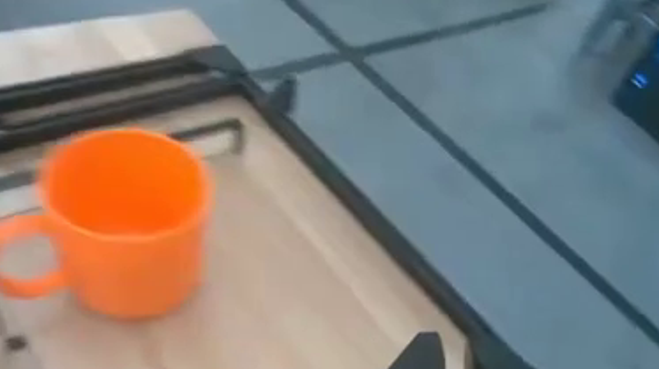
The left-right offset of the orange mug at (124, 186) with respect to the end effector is 19cm left.
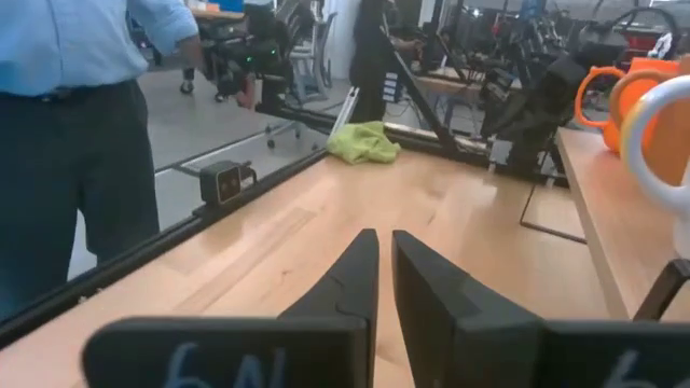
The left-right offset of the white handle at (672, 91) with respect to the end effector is 14cm right.
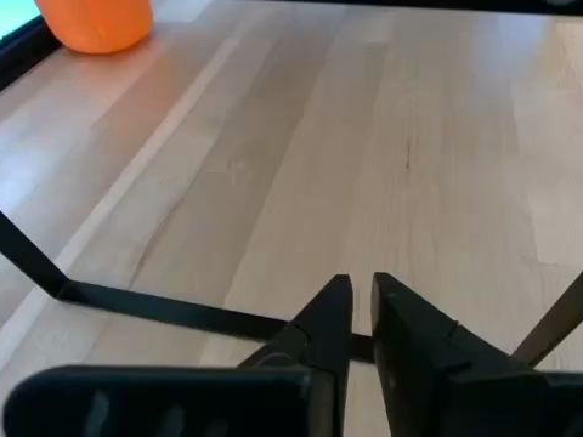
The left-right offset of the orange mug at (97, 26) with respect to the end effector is 20cm left.
